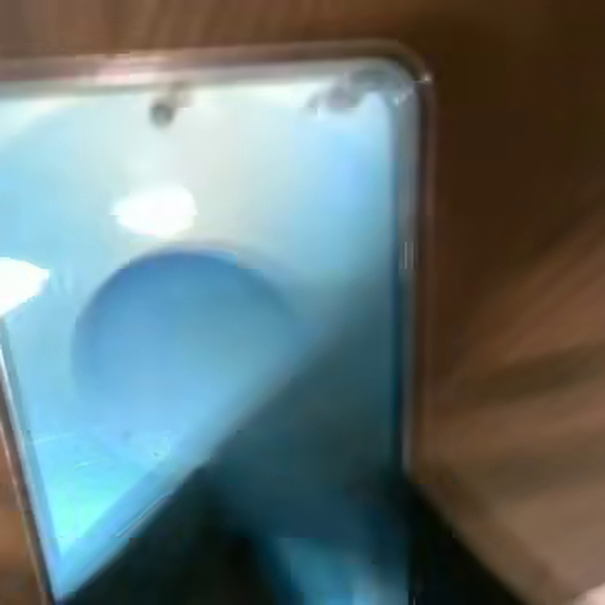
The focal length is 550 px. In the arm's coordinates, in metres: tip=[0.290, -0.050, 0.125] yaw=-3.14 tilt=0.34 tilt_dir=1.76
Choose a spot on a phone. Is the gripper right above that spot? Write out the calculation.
Phone: at (184, 414)
Spot straight below the gripper: (289, 496)
Error right in the image ≈ -0.016 m
Error up in the image ≈ 0.020 m
Image right, in the arm's axes = (cos(yaw), sin(yaw)) = (cos(-3.14), sin(-3.14)) = (-1.000, -0.002)
Image up, in the arm's axes = (-sin(yaw), cos(yaw)) = (0.002, -1.000)
Move = error right * image right + error up * image up = -0.016 * (-1.000, -0.002) + 0.020 * (0.002, -1.000) = (0.016, -0.020) m
Target = tip + move = (0.290, -0.050) + (0.016, -0.020) = (0.306, -0.070) m
Length of the move = sqrt(0.016^2 + (-0.020)^2) = 0.026 m
Lined up (within 0.02 m)? 0.026 >= 0.02, so no
